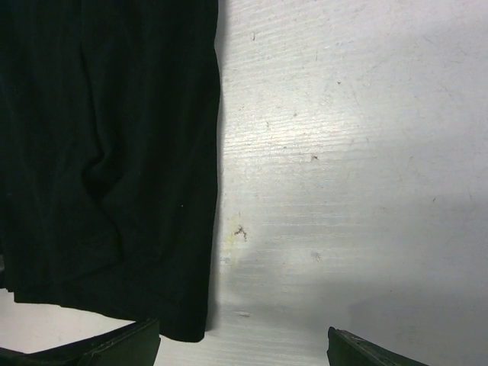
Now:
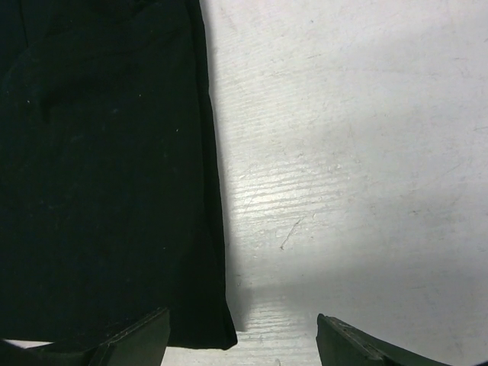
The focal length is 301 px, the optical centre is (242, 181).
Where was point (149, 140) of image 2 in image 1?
out of view
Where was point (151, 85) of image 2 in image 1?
out of view
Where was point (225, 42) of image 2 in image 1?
out of view
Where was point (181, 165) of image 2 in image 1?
out of view
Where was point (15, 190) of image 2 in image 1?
out of view
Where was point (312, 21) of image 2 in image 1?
out of view
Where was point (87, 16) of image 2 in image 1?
out of view
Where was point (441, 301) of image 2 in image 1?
out of view
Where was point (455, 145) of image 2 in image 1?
out of view
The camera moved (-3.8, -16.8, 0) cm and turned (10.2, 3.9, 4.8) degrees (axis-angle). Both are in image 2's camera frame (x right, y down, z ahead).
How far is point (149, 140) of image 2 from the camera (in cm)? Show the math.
Same point in image 1: out of view, so can't triangulate
Estimated depth ~ 20.1 cm
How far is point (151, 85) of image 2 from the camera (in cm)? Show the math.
Same point in image 1: out of view, so can't triangulate
Estimated depth ~ 20.5 cm
